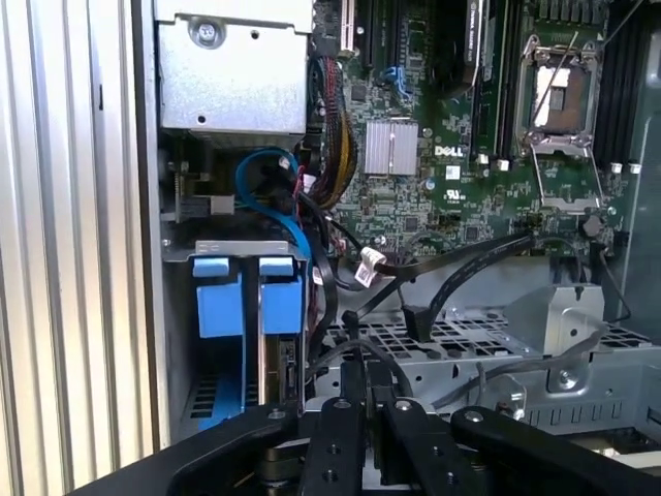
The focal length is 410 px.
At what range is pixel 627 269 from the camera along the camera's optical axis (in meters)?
0.393

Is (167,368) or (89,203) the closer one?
(167,368)

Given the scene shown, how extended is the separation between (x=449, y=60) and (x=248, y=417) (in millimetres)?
271

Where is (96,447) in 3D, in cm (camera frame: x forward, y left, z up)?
(35.2, 20.5, -17.1)

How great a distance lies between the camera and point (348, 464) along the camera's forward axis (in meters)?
0.084

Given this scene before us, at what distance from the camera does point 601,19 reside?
0.354 m

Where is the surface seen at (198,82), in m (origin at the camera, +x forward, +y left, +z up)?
(0.173, 0.056, 0.073)

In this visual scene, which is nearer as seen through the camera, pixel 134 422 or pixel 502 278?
pixel 134 422

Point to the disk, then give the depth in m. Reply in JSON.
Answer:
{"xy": [281, 304], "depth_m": 0.205}

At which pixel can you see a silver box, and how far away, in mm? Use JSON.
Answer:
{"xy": [232, 72], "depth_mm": 175}

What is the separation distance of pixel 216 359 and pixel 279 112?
22.8cm

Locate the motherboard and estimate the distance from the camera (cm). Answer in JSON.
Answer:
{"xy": [444, 176], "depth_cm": 35.1}

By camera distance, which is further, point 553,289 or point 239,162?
point 553,289

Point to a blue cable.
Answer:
(242,180)

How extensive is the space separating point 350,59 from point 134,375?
0.319 m

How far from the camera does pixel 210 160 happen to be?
0.241 m

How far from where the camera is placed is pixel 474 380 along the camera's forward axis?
280 mm

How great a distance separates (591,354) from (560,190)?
150 mm

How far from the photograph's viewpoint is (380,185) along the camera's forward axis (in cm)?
34.2

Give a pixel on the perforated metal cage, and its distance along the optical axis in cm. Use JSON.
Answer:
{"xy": [465, 342], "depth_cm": 32.9}

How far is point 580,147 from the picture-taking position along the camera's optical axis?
362mm

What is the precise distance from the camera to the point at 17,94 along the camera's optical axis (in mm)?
300
